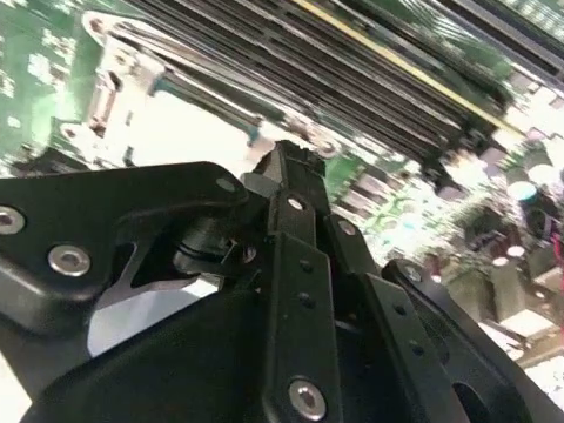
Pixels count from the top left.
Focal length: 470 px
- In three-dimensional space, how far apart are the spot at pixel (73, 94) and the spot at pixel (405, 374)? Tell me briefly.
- My estimate is 163mm.
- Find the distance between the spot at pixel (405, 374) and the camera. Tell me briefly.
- 77mm.
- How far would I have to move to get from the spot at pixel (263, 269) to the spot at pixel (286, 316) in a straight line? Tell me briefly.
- Around 17mm.
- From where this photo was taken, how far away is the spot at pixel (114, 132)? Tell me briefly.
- It's 183mm away.
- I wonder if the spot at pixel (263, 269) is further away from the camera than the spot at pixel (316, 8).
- nope
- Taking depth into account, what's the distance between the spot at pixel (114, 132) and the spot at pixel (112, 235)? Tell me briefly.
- Roughly 118mm.
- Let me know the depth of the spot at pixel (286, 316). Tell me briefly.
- I'd estimate 76mm.
